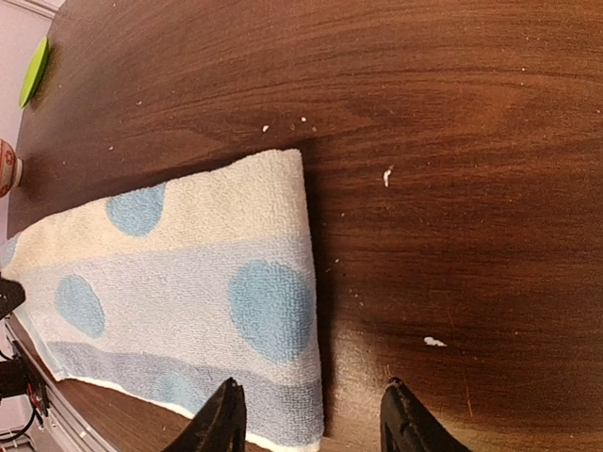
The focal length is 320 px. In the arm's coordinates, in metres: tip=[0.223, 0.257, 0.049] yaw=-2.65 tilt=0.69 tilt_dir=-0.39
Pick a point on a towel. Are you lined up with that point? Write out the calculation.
Towel: pixel (168, 289)
Where the gripper would land, going straight down: (355, 359)
Offset right in the picture ~ -0.099 m
Offset up in the picture ~ 0.028 m
Picture right, in the arm's axes = (cos(yaw), sin(yaw)) = (cos(-2.65), sin(-2.65)) = (-0.882, -0.472)
Picture up, in the arm's axes = (-sin(yaw), cos(yaw)) = (0.472, -0.882)
Move = offset right * picture right + offset up * picture up = -0.099 * (-0.882, -0.472) + 0.028 * (0.472, -0.882) = (0.101, 0.022) m
Target = tip + move = (0.223, 0.257) + (0.101, 0.022) = (0.324, 0.279) m
Distance to move = sqrt(0.101**2 + 0.022**2) = 0.103 m
Lined up (within 0.02 m)? 0.103 >= 0.02, so no
